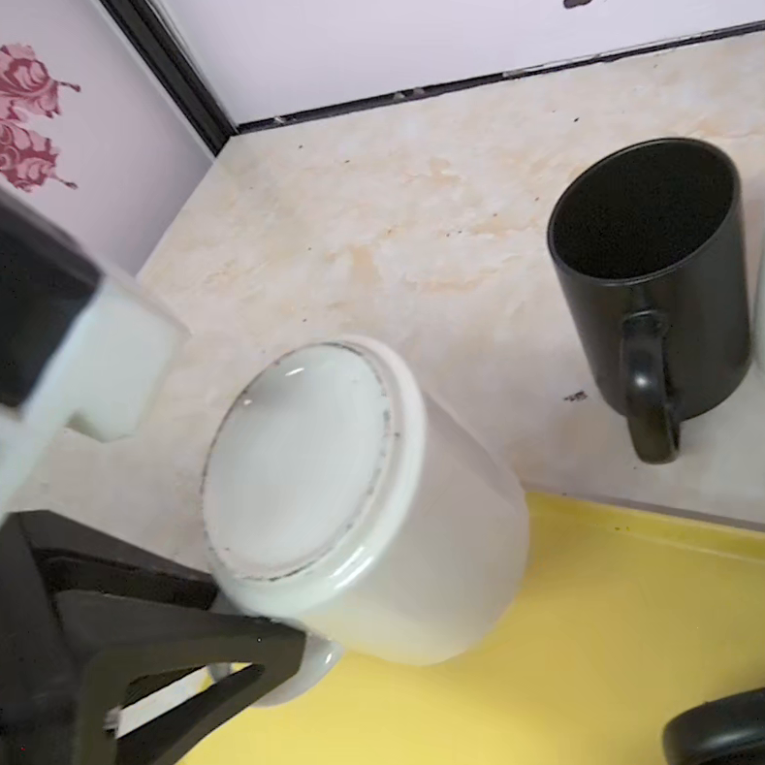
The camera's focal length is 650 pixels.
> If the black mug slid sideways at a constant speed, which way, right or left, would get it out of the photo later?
left
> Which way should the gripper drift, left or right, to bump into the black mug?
right
